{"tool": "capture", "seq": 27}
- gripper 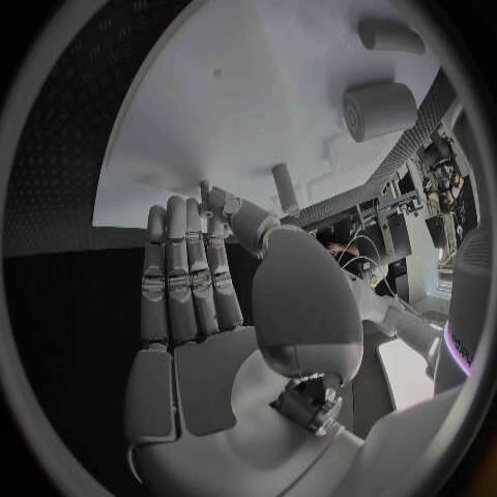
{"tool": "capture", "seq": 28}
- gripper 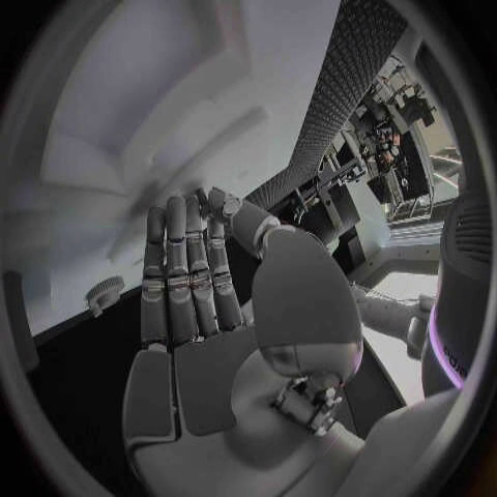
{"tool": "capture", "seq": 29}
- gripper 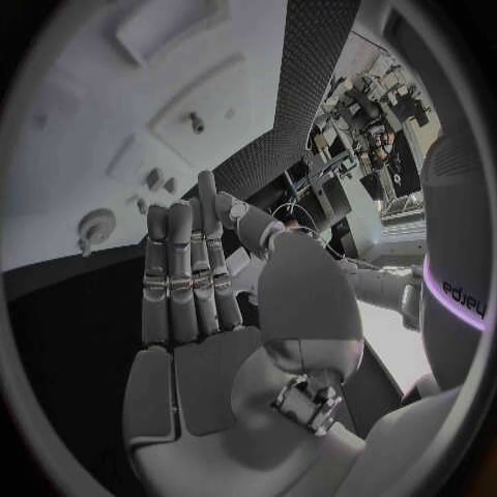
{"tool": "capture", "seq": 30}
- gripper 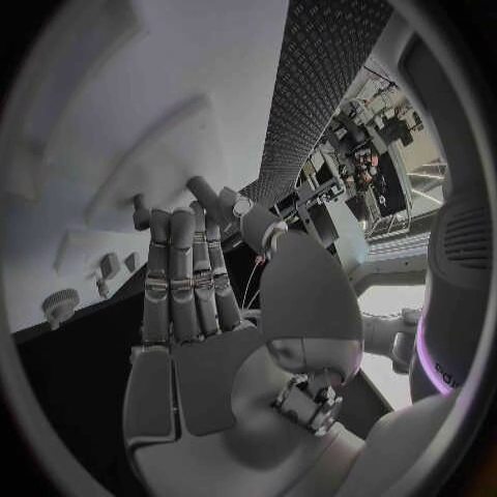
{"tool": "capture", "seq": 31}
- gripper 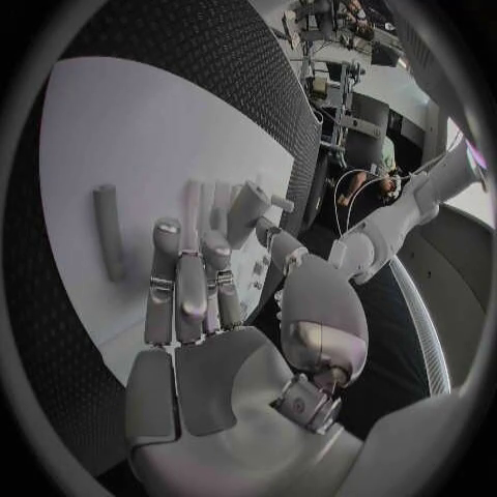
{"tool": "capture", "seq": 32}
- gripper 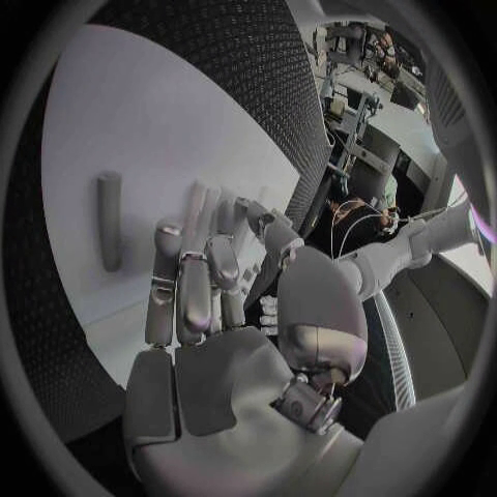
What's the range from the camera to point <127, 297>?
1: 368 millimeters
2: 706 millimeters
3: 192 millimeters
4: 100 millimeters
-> 4
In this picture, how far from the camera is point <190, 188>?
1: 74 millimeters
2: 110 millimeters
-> 2
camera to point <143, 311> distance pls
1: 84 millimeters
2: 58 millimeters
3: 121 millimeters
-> 3
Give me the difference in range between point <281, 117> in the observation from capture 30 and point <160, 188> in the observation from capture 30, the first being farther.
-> 21 millimeters
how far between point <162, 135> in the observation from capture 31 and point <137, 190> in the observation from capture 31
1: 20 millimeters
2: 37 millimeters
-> 2
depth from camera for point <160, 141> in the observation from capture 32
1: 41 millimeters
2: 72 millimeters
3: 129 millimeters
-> 2
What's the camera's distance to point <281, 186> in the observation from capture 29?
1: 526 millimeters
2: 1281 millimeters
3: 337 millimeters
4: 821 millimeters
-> 2
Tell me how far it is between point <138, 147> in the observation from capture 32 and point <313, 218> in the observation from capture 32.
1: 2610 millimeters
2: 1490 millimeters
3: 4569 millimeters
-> 2
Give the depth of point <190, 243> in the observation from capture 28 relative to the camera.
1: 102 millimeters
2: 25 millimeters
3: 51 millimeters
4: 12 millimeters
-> 1
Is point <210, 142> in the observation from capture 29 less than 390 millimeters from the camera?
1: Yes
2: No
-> 1
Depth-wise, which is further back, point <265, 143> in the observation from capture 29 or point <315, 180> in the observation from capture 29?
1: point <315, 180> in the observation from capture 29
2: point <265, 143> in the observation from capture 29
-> 1
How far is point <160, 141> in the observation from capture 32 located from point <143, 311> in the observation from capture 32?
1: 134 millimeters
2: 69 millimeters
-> 1
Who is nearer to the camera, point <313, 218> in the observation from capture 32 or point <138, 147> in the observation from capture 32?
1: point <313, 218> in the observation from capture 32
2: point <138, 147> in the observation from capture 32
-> 2
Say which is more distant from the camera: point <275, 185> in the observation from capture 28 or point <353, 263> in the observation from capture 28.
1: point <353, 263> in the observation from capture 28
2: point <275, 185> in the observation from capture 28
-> 1
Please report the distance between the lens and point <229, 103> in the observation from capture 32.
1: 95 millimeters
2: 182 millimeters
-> 1
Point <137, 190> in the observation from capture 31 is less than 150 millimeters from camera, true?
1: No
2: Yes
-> 2
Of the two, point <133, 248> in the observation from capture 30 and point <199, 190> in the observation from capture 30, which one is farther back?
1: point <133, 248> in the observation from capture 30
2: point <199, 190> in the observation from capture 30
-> 1
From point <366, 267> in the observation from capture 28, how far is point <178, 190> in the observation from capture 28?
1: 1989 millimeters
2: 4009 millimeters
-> 2
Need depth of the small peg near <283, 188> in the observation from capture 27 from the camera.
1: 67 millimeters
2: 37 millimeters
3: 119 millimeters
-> 3
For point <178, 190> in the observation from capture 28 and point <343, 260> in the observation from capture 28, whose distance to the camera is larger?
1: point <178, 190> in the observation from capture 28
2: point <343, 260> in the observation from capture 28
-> 2
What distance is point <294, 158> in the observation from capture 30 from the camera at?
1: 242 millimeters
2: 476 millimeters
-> 1
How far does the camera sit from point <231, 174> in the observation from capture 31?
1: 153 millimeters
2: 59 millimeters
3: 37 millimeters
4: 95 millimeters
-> 1
